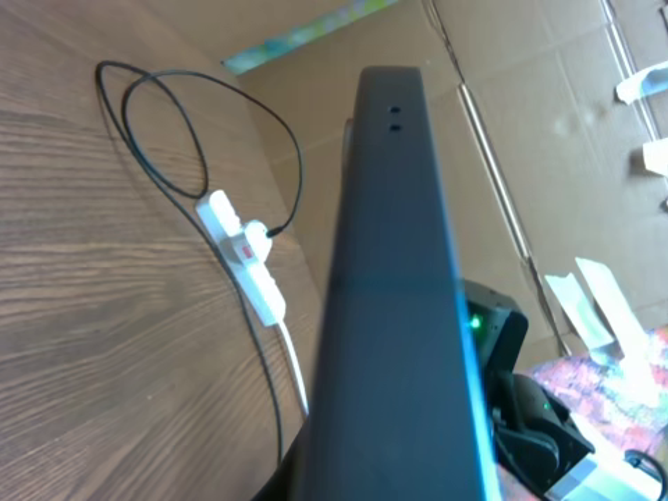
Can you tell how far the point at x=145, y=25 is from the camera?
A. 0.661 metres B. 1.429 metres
A.
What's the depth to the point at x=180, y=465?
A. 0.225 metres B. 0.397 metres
B.
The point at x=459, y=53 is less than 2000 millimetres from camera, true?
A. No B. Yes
B.
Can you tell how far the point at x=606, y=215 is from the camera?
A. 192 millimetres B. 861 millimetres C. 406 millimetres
B.
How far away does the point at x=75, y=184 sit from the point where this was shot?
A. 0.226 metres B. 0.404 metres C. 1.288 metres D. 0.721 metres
B.
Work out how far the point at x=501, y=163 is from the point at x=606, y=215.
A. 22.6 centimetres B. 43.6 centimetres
A.
